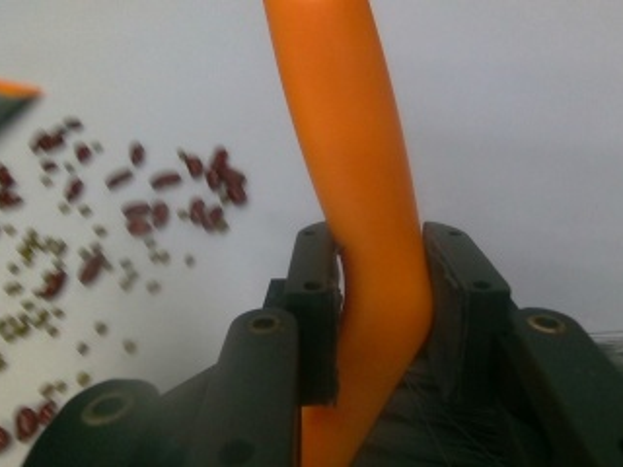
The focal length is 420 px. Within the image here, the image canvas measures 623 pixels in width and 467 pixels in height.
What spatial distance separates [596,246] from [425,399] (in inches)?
3.61

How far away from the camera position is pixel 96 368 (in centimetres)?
19.0

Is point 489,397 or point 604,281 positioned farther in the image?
point 604,281

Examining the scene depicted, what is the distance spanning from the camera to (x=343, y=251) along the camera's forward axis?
9.0 centimetres

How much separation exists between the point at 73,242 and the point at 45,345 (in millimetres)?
58

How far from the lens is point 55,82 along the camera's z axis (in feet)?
1.129

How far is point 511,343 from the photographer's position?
6.7 cm

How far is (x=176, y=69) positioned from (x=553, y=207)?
0.856ft

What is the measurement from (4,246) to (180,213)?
111mm

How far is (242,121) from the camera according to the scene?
0.833 ft

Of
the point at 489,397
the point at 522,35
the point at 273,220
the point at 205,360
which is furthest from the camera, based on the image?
the point at 522,35

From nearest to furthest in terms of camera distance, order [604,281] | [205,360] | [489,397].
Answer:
[489,397]
[604,281]
[205,360]

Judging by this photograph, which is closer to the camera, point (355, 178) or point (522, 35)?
point (355, 178)

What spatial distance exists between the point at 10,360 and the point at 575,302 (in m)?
0.246

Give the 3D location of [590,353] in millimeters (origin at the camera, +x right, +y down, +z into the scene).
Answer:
(41, 18, 59)

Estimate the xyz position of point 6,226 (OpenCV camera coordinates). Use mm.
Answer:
(-178, -4, 260)

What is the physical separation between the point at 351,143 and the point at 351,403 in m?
0.053

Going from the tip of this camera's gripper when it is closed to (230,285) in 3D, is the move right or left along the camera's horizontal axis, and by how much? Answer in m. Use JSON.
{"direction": "left", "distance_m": 0.052}

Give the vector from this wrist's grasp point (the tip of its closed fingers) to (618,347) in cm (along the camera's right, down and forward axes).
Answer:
(8.8, 3.2, 2.5)

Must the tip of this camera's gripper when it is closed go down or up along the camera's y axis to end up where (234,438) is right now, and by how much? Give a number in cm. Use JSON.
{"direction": "down", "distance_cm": 1.7}

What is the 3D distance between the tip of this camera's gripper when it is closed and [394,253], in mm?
26

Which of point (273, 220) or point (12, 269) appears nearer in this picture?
point (273, 220)

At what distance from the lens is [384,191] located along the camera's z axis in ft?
0.269

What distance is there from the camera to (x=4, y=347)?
211mm

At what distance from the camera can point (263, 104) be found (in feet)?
0.843

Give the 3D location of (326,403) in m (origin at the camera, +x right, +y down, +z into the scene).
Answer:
(0.003, 0.031, 0.077)

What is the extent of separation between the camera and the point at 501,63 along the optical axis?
0.221 metres
